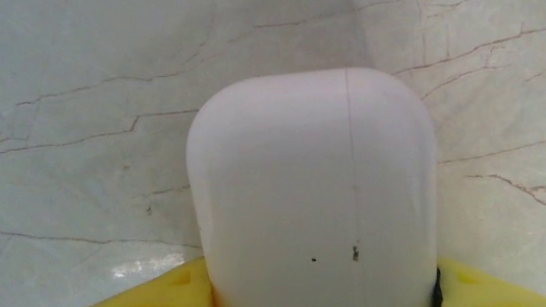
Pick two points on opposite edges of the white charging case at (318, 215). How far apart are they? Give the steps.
True size ~ 4.3 cm
Opposite edges: (198, 217), (435, 215)
Size in pixels = sqrt((435 - 198)**2 + (217 - 215)**2) = 237 px
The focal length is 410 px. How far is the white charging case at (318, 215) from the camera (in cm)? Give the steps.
Depth = focal length * true size / size in pixels = 410 * 4.3 / 237 = 7.4 cm
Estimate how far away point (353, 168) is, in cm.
6.8
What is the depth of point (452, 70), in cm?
8.1
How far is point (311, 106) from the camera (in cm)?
6.8
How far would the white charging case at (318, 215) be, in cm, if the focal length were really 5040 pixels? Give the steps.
Depth = focal length * true size / size in pixels = 5040 * 4.3 / 237 = 91.4 cm
